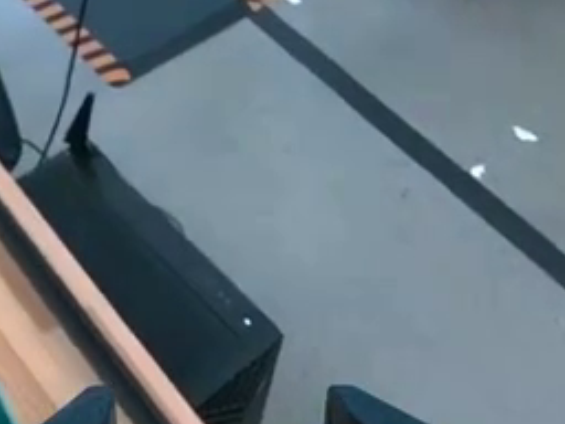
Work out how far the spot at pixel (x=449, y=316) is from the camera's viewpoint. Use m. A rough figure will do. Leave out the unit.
1.5

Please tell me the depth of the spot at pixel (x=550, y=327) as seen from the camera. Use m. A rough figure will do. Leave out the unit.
1.6

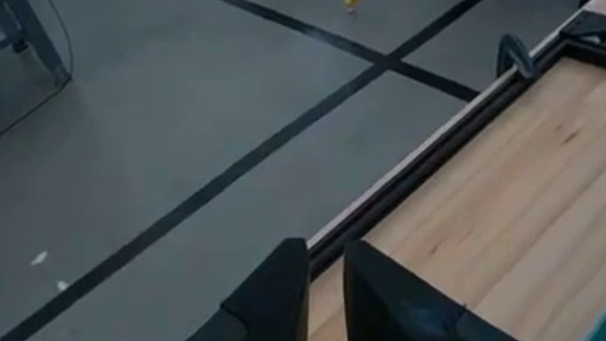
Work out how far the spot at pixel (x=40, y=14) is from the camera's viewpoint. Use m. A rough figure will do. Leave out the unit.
3.2

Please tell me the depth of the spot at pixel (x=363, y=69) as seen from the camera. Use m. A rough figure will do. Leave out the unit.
2.2

